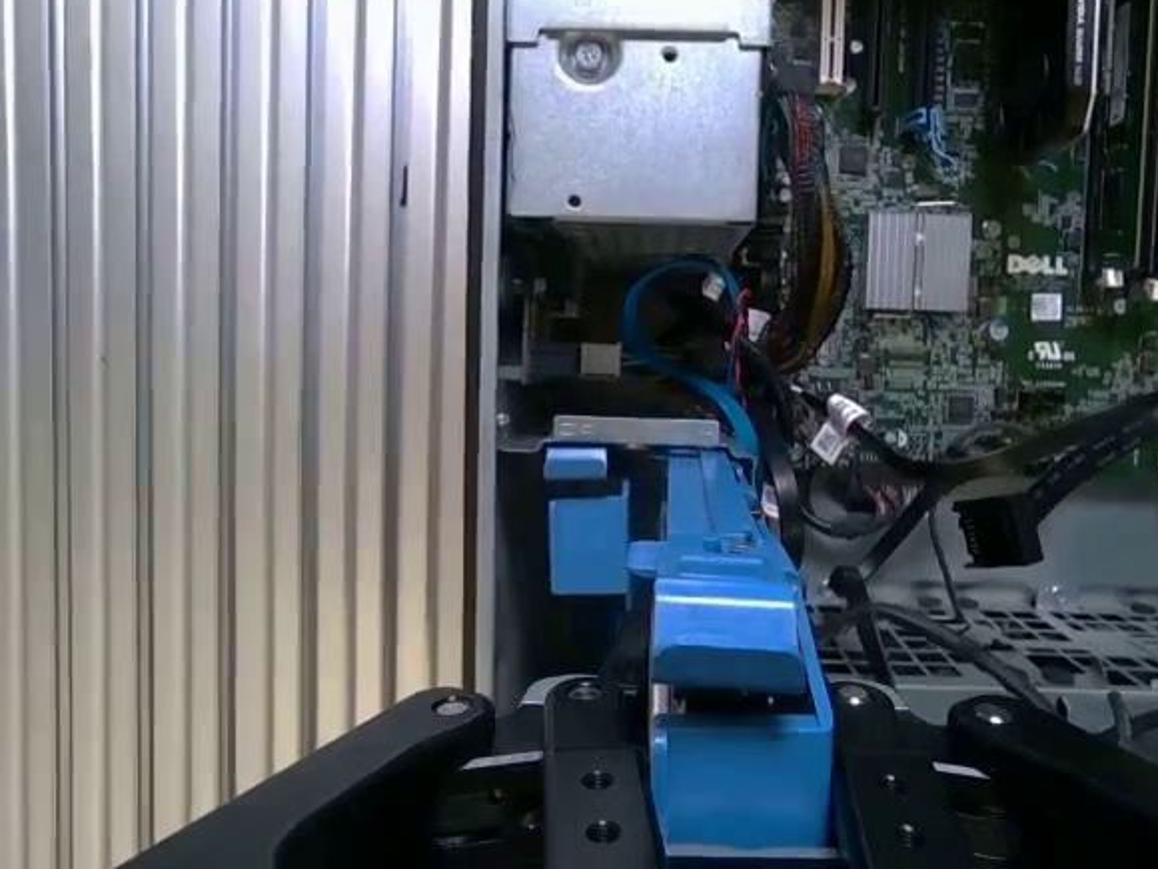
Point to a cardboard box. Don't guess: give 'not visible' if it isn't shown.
not visible
Locate a connector and estimate the distance from the camera (m). Don't guess: give 'not visible' if it isn't shown.
993,526, 0.156 m
